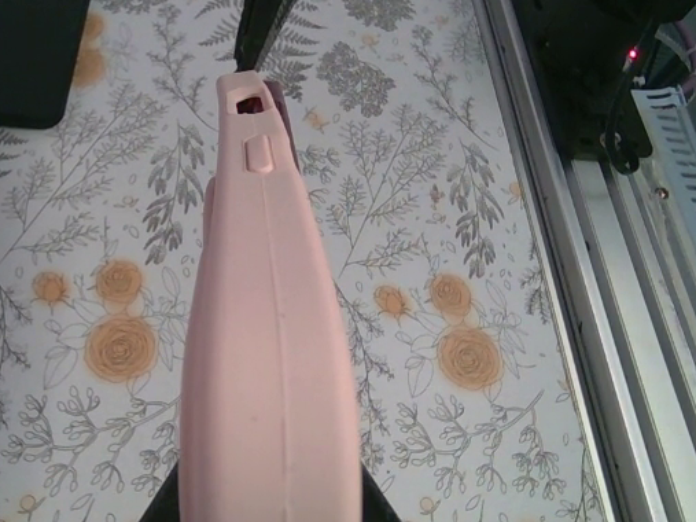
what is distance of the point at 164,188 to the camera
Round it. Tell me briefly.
Looks like 37 centimeters.

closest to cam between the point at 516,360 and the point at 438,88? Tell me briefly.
The point at 516,360 is closer.

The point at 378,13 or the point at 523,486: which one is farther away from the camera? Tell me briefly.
That's the point at 378,13.

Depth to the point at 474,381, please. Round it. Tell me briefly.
It's roughly 36 centimeters from the lens.

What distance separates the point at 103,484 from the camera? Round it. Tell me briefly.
29 centimeters from the camera.

